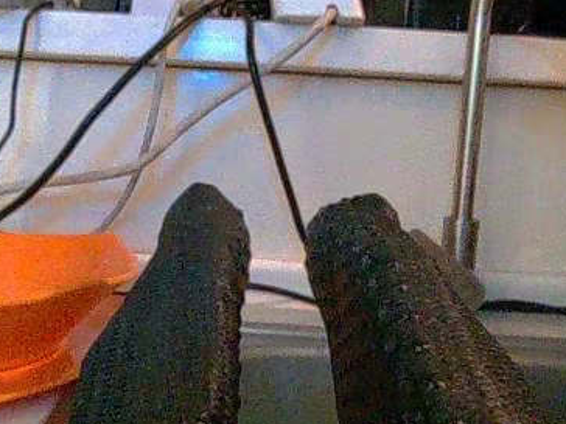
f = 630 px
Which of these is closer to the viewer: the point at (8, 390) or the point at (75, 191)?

point at (8, 390)

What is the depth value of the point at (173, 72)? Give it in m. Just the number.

0.505

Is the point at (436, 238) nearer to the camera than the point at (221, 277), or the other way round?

point at (221, 277)

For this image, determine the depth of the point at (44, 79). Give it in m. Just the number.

0.503

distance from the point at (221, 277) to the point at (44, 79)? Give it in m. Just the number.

0.482

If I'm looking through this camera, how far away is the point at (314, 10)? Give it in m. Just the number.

0.479

